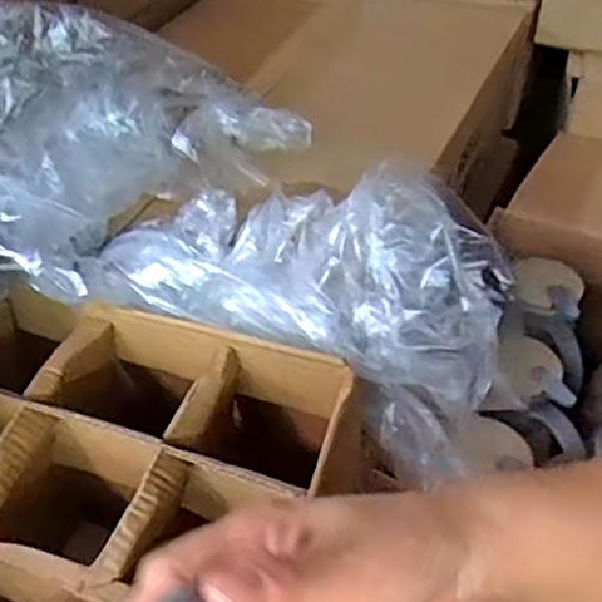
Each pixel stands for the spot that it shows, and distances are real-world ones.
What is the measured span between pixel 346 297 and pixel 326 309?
0.124 feet

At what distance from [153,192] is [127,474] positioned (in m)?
0.274

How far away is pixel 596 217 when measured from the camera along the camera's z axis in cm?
117.6

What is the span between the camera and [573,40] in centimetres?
113.3

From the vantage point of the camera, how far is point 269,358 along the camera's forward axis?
600 millimetres

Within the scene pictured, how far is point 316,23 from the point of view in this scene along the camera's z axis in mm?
1244

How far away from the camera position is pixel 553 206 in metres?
1.180

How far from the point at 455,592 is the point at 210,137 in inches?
20.60

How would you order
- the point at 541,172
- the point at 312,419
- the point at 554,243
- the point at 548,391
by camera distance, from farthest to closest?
1. the point at 541,172
2. the point at 554,243
3. the point at 548,391
4. the point at 312,419

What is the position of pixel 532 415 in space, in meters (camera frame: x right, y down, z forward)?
(0.233, 0.116, 0.784)

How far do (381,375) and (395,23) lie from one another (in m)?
0.812

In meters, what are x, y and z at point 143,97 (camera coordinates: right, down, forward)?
(-0.135, -0.175, 0.654)

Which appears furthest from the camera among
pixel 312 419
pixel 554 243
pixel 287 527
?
pixel 554 243

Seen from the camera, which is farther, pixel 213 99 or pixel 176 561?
pixel 213 99

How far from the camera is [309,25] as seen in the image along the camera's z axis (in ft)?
4.104

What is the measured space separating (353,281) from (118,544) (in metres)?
0.262

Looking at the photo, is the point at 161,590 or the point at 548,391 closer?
the point at 161,590

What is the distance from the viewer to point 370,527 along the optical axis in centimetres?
25.8

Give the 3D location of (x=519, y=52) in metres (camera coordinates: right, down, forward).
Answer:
(0.316, -0.360, 1.133)

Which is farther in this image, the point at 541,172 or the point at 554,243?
the point at 541,172

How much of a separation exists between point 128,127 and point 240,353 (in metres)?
0.224

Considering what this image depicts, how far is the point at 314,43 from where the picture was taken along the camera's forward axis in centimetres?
128.5

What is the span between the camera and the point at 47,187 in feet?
1.934
